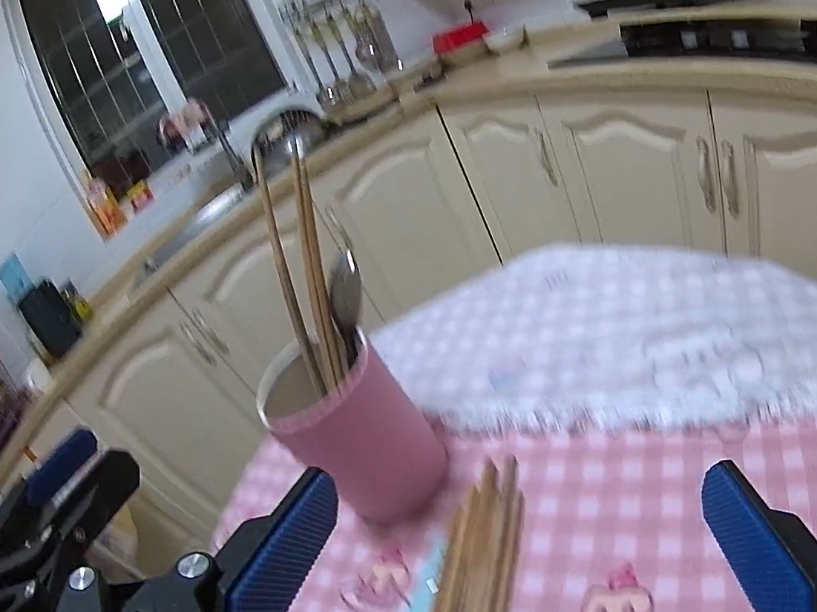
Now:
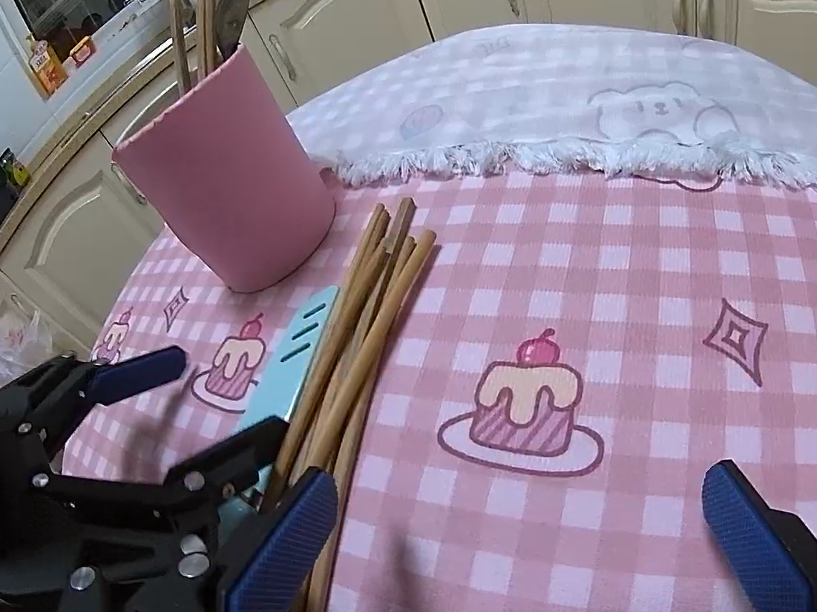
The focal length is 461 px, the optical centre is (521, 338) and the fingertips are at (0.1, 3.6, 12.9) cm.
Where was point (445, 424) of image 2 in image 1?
out of view
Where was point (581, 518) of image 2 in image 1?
out of view
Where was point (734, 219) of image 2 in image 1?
[758, 460]
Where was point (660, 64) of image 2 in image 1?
[698, 298]
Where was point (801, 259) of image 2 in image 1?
[807, 485]
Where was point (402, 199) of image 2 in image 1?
[505, 455]
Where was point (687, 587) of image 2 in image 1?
out of view
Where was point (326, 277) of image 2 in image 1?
[453, 518]
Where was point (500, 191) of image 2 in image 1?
[583, 451]
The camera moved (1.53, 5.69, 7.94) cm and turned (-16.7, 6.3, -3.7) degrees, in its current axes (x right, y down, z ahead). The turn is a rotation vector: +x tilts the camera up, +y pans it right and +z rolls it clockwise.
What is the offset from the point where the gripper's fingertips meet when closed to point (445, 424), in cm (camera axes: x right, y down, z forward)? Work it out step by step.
Match in image 1: out of view, so can't triangulate
Estimated depth ≈ 15.5 cm
Right of the camera = (x - centre x) · depth / focal length = (445 - 521) · 15.5 / 461 = -2.6 cm
Down from the camera = (y - centre y) · depth / focal length = (424 - 338) · 15.5 / 461 = 2.9 cm
From the fingertips = (right, down, depth) - fingertips = (-2.6, 2.9, 15.5) - (0.1, 3.6, 12.9) = (-2.7, -0.7, 2.6) cm
Would the fingertips close on that exact spot? no
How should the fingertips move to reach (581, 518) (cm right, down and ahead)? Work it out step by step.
Match in image 1: out of view, so can't triangulate
Estimated depth ≈ 13.0 cm
Right of the camera ≈ 1.8 cm
Down from the camera ≈ 5.4 cm
From the fingertips = (right, down, depth) - fingertips = (1.8, 5.4, 13.0) - (0.1, 3.6, 12.9) = (1.7, 1.8, 0.1) cm
Would the fingertips close on that exact spot? maybe
